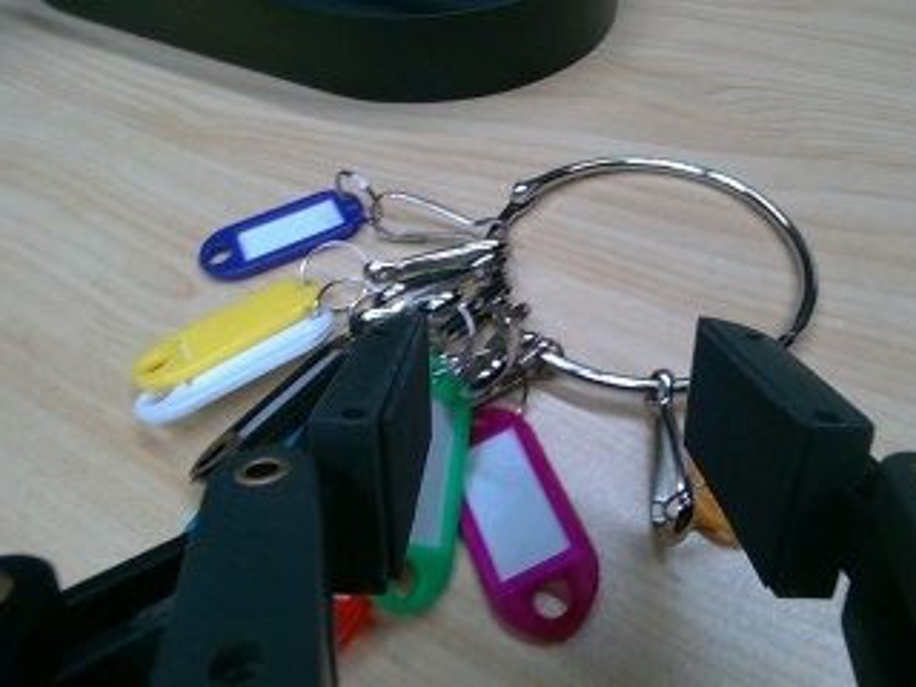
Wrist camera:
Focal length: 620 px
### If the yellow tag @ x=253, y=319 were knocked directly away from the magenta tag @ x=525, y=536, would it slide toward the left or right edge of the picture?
left

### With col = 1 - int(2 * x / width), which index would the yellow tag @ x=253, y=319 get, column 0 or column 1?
column 1

